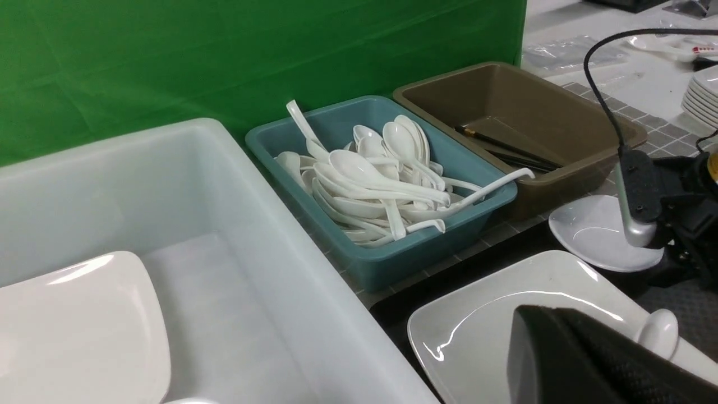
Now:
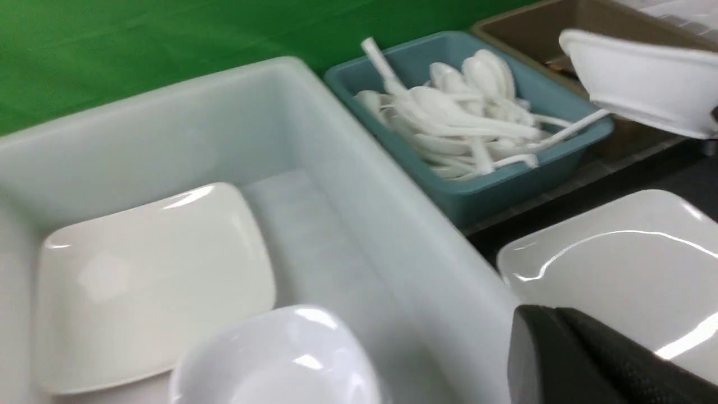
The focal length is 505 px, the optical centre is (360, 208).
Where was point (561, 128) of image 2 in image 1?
[470, 191]
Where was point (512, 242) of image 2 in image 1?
[423, 306]
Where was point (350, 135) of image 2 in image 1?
[262, 202]
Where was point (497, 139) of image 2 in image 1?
[411, 202]
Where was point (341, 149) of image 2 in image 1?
[254, 215]
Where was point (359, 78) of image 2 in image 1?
[281, 139]
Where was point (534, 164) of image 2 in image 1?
[442, 229]
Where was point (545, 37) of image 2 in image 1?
[461, 103]
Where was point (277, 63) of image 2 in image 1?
[194, 124]
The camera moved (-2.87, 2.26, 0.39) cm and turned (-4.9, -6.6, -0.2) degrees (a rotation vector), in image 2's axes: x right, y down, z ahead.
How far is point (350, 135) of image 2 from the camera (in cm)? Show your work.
Same point in image 1: (262, 202)
Lens distortion: small
Without the rotation = (262, 202) rotated by (4.9, 6.6, 0.2) degrees = (321, 159)
Parallax in x = 321 − 350 = -29 px
Pixels from centre = 321 − 360 = -39 px
Depth = (focal length × move right − pixels from centre × move ahead) ÷ parallax = (505 × (-2.87) − (-39) × 0.39) ÷ (-29) = (-1449.35 − (-15.21)) ÷ (-29) = -1434.14 ÷ (-29) = 49.5 cm
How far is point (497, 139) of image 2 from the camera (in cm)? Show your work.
Same point in image 1: (411, 202)
Lens distortion: small
Without the rotation = (411, 202) rotated by (4.9, 6.6, 0.2) degrees = (471, 158)
Parallax in x = 471 − 497 = -26 px
Pixels from centre = 471 − 360 = 111 px
Depth = (focal length × move right − pixels from centre × move ahead) ÷ parallax = (505 × (-2.87) − 111 × 0.39) ÷ (-26) = (-1449.35 − 43.29) ÷ (-26) = -1492.64 ÷ (-26) = 57.4 cm
